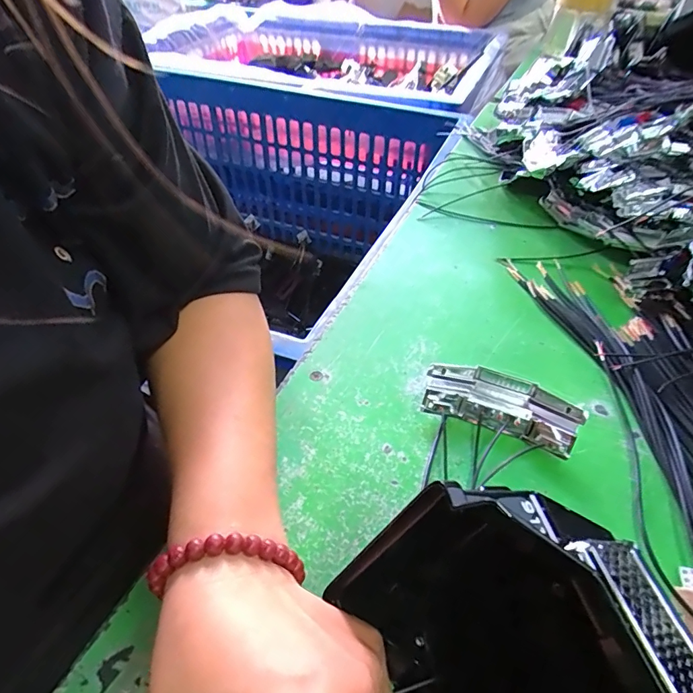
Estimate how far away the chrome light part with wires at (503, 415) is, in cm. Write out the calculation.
Edges: (427, 371), (584, 424)
Real size ~ 11.1 cm
Size in pixels = sqrt((584 - 427)**2 + (424 - 371)**2) = 166 px
Focal length ~ 460 px
Distance from the camera = focal length * real size / size in pixels = 460 * 11.1 / 166 = 30.8 cm
